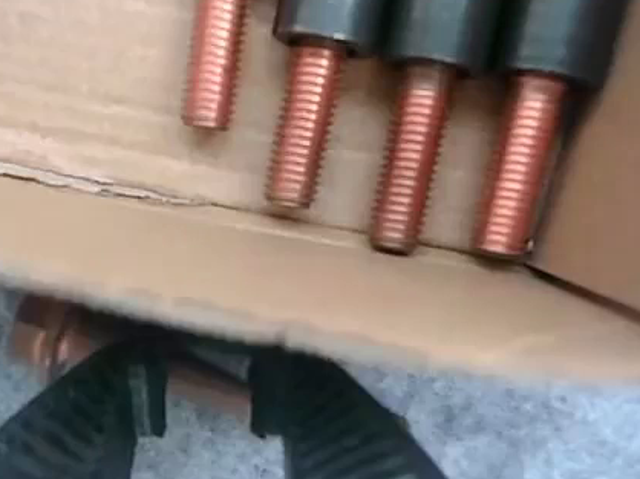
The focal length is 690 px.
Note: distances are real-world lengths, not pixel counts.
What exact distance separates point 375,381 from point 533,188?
0.047 m

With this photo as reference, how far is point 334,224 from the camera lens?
133 mm

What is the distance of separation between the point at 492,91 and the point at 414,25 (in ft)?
0.074

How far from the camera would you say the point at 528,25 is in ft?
0.383

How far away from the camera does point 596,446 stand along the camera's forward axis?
0.135 metres

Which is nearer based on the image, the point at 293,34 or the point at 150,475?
the point at 293,34

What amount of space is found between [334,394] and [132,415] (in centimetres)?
3.3

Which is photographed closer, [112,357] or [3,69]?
[112,357]

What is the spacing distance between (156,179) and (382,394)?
0.061 meters

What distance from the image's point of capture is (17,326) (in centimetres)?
13.7

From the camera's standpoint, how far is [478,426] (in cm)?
13.6

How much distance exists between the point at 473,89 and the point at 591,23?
2.3 cm

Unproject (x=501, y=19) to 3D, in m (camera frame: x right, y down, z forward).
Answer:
(0.031, -0.038, 0.121)

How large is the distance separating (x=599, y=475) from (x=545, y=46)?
0.262 feet

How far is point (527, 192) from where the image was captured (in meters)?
0.123

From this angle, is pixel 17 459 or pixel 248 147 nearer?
pixel 17 459

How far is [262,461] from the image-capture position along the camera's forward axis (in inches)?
5.49

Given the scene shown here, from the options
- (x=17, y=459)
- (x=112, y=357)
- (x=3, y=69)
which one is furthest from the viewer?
(x=3, y=69)

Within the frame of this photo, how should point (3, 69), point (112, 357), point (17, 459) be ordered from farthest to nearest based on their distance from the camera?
point (3, 69)
point (112, 357)
point (17, 459)

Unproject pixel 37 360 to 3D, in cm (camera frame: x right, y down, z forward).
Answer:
(-5.6, 2.4, 13.5)

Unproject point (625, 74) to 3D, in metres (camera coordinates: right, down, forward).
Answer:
(0.049, -0.027, 0.114)

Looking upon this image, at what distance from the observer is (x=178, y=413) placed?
140 millimetres

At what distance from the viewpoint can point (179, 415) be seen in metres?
0.140
